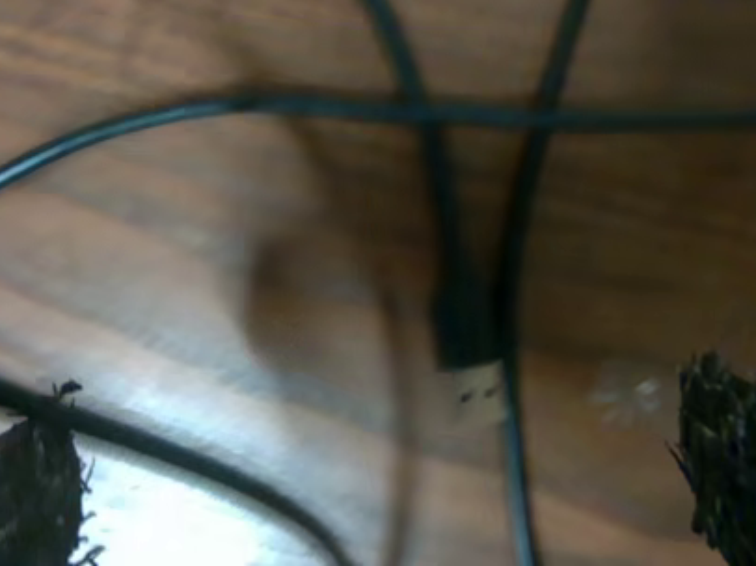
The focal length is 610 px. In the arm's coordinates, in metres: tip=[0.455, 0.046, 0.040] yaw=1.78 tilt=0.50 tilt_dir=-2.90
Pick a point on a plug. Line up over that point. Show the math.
Plug: pixel (466, 324)
Where the gripper would land: (360, 390)
Gap right in the image ≈ 0.025 m
Gap up in the image ≈ 0.015 m
Image right, in the arm's axes = (cos(yaw), sin(yaw)) = (cos(1.78), sin(1.78)) = (-0.208, 0.978)
Image up, in the arm's axes = (-sin(yaw), cos(yaw)) = (-0.978, -0.208)
Move = gap right * image right + gap up * image up = 0.025 * (-0.208, 0.978) + 0.015 * (-0.978, -0.208) = (-0.020, 0.021) m
Goal = tip + move = (0.455, 0.046) + (-0.020, 0.021) = (0.435, 0.067) m
Length of the move = sqrt((-0.020)^2 + 0.021^2) = 0.029 m
Already lined up (within 0.02 m)? 0.029 >= 0.02, so no
